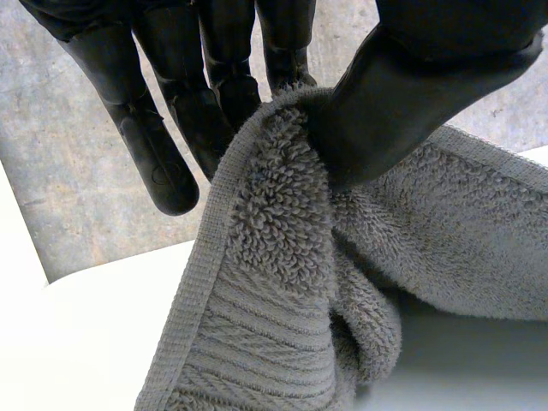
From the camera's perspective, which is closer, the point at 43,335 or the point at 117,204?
the point at 43,335

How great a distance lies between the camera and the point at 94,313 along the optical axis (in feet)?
1.40

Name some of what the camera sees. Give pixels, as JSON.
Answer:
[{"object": "towel", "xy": [282, 282]}]

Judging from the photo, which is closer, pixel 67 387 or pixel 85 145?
pixel 67 387

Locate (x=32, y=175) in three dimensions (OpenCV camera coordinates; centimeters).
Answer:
(-40.7, -5.4, 55.8)

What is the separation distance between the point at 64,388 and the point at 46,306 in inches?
9.21

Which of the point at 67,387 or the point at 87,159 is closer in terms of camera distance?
the point at 67,387

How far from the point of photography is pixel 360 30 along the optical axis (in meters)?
0.65

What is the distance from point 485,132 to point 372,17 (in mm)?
371

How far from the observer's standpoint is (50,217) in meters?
0.58

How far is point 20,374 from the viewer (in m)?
0.33

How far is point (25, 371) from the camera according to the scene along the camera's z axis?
1.105 feet

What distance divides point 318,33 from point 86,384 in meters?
0.64

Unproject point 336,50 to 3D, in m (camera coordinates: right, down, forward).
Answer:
(0.118, -0.305, 0.647)

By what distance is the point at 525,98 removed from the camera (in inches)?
30.58

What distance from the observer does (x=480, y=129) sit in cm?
76.0

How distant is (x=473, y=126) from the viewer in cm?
75.4

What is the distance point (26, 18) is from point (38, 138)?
183mm
